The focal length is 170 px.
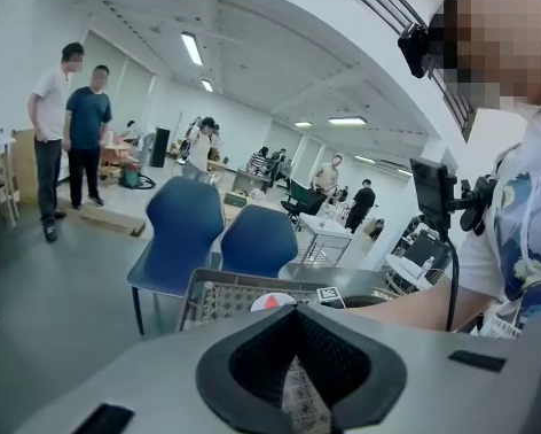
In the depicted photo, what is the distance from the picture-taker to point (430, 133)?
5.886 feet

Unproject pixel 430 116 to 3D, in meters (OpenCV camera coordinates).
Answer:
(2.032, -1.337, 1.514)

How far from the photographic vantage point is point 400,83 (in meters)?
1.280

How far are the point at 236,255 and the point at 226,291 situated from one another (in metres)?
0.357

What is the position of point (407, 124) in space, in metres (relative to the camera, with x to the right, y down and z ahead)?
(2.383, -1.674, 2.310)

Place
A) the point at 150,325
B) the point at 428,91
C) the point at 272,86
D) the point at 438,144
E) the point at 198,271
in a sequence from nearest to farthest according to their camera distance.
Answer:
1. the point at 198,271
2. the point at 150,325
3. the point at 428,91
4. the point at 438,144
5. the point at 272,86

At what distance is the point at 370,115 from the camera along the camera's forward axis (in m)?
2.769

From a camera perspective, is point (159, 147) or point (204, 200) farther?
point (159, 147)

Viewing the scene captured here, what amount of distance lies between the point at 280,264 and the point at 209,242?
449 mm

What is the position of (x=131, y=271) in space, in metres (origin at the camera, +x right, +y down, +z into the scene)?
(-0.689, 0.261, 0.719)

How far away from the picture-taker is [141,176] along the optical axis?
3.038 meters

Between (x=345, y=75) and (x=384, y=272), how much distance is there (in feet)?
10.657

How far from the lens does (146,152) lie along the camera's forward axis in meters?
3.712

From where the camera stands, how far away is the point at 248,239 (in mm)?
935

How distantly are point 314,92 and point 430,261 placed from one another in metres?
3.277

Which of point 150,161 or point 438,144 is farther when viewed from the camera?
point 150,161

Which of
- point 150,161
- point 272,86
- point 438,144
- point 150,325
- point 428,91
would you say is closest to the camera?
point 150,325

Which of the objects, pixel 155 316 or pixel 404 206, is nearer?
pixel 155 316

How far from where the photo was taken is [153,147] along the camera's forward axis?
387.1 cm

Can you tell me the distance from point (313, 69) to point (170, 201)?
2.829m

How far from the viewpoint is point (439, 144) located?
177.4cm

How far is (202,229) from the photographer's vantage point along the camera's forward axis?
3.234 ft

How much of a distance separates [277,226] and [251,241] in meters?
0.170
